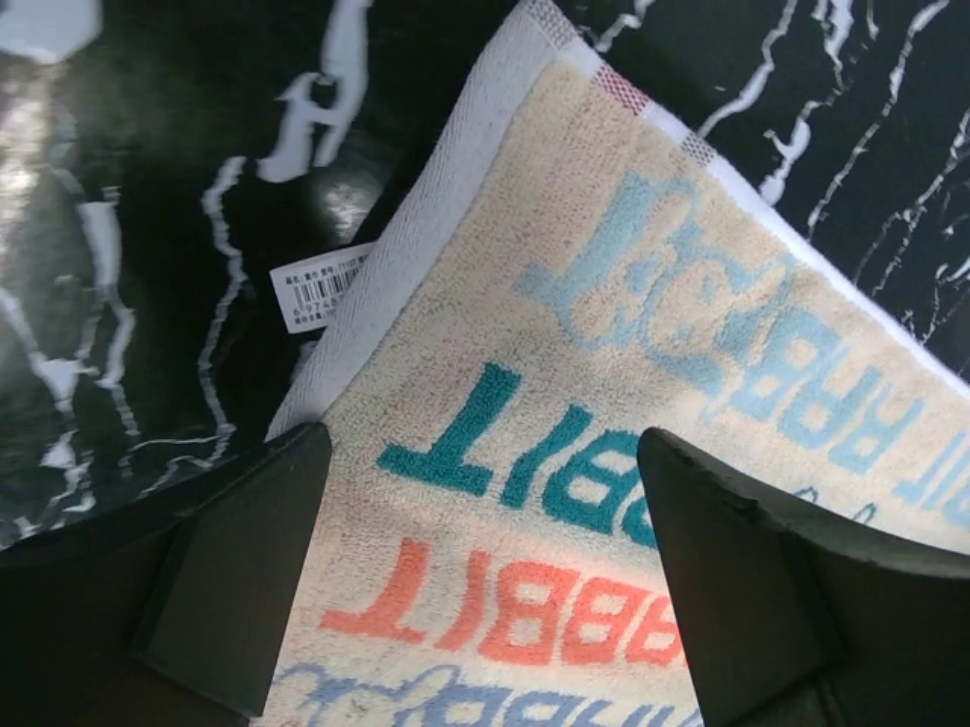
To reach the towel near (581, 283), the hand has to go right.
For the fingertips to be even with the towel, the arm must advance 0.038 m.
